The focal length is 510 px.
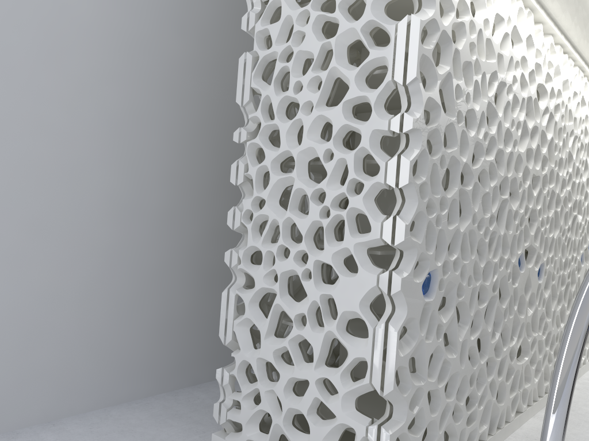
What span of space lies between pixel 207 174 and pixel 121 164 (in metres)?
0.82

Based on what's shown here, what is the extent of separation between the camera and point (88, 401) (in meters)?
3.68

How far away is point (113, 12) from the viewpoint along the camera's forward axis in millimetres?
3659

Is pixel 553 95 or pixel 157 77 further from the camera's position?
pixel 553 95

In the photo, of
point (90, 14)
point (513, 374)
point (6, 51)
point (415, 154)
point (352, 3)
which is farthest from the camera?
point (513, 374)

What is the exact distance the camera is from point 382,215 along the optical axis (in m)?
2.56

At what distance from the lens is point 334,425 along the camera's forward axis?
2634 millimetres

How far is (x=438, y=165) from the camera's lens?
2.65m

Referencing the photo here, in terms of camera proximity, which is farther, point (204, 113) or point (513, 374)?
point (204, 113)

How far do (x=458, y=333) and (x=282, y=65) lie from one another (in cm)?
191

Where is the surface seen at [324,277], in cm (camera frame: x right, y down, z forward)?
(16, 31, 281)

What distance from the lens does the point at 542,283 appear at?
4239mm

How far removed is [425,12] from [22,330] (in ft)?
10.1

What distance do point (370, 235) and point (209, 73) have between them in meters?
2.50

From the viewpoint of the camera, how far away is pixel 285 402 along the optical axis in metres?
2.86

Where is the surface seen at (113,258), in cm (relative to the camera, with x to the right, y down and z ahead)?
(-134, 28, 376)

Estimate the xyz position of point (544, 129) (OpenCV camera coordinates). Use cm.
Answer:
(199, -72, 405)

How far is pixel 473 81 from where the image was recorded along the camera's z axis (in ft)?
9.63

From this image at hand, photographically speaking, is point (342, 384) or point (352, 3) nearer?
point (342, 384)

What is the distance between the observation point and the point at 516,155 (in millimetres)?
3567

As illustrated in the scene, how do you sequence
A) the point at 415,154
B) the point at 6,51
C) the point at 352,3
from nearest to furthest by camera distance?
the point at 415,154 → the point at 352,3 → the point at 6,51

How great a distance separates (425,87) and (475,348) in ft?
5.48

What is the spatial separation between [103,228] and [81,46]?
1271 millimetres
